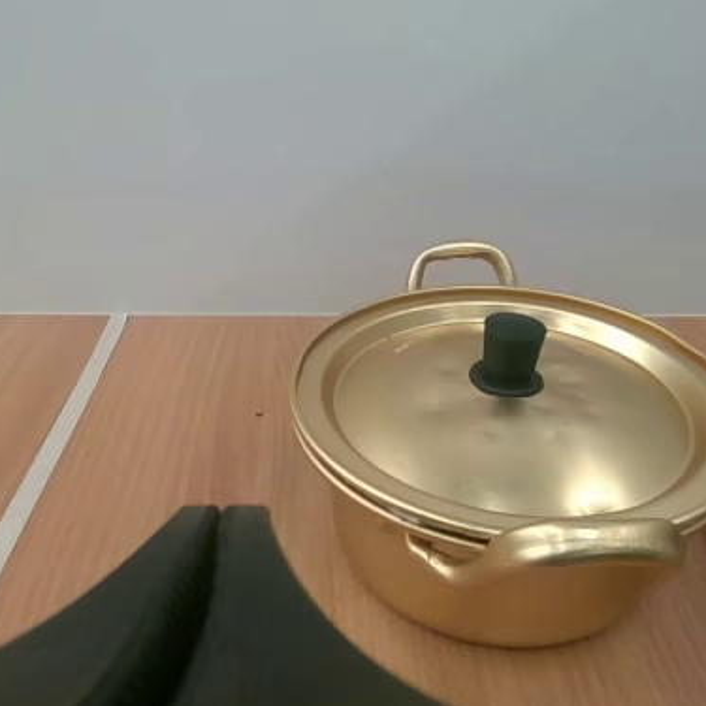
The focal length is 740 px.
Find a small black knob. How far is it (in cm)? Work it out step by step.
Location: (503, 373)
Edge pixels: (505, 396), (509, 313)
Size in pixels = √((509 − 505)² + (396 − 313)²) = 83 px
Actual size ≈ 3.1 cm
Distance = focal length × actual size ÷ size in pixels = 740 × 3.1 ÷ 83 = 27.6 cm
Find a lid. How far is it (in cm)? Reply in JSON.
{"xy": [482, 411], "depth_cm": 26.6}
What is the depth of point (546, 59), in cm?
41.1
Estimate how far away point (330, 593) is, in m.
0.290
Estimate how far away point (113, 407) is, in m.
0.406
